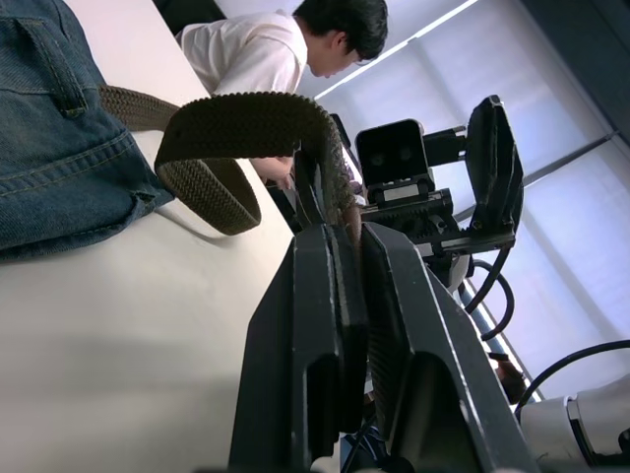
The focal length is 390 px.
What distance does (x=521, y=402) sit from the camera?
0.33 metres

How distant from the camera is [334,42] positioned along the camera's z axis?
1055 mm

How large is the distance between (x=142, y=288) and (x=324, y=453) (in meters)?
0.20

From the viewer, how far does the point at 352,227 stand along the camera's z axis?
0.09 metres

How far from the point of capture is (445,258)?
0.671 ft

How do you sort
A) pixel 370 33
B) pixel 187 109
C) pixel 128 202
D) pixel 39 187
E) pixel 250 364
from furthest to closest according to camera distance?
pixel 370 33
pixel 128 202
pixel 39 187
pixel 187 109
pixel 250 364

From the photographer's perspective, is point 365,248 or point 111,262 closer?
point 365,248

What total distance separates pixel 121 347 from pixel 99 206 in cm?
7.7

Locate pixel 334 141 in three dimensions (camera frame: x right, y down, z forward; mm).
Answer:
(6, -26, 107)

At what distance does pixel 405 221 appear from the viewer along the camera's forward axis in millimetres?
225

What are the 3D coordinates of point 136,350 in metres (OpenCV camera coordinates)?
(-0.092, 0.060, 0.202)

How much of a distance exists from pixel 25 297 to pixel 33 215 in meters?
0.04

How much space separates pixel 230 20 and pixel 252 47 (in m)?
0.11

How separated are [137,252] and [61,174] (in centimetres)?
6.5

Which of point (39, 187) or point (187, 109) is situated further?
point (39, 187)

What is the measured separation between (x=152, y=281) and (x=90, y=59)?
160 mm

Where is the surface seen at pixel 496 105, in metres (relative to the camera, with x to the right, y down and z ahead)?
(0.088, -0.062, 0.183)

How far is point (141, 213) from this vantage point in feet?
0.82

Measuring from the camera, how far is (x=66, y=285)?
0.604ft

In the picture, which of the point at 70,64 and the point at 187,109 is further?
the point at 70,64

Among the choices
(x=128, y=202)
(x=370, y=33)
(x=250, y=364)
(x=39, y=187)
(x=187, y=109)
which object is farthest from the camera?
(x=370, y=33)

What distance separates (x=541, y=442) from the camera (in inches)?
11.76

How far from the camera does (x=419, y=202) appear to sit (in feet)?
0.74
